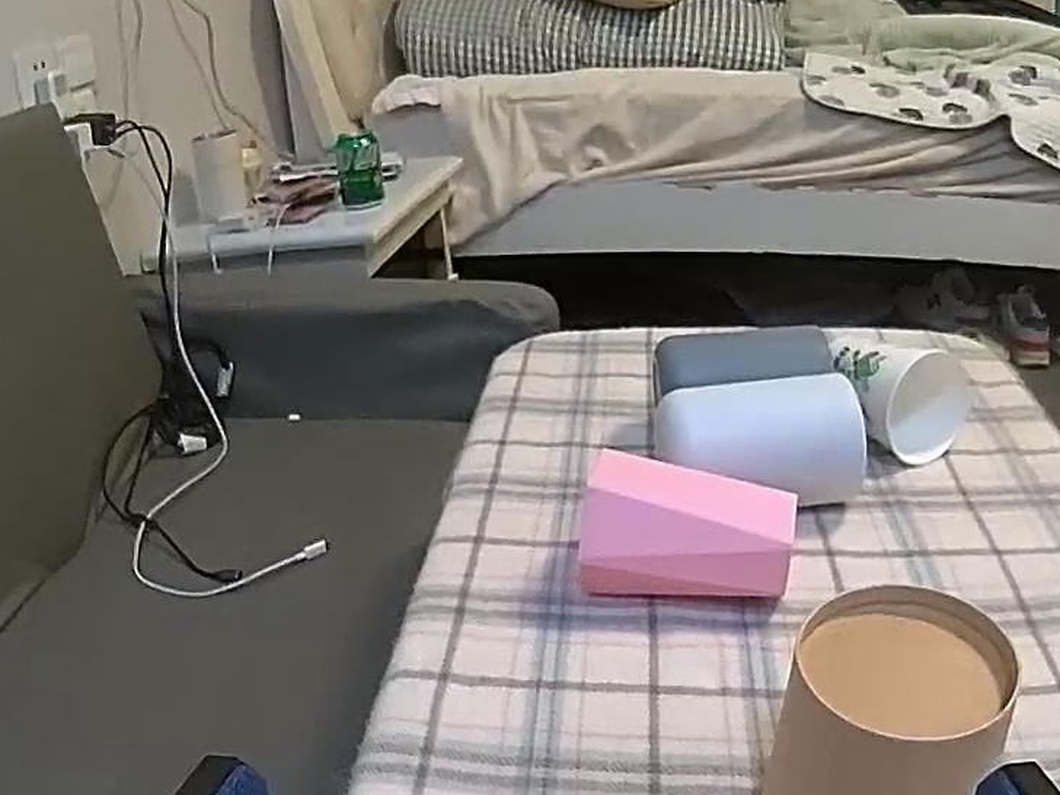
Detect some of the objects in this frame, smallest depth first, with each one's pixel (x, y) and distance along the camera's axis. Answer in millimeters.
pink box: [650, 526], 408 mm
white cup: [804, 436], 456 mm
white cup: [915, 404], 523 mm
white cylindrical container: [220, 192], 1270 mm

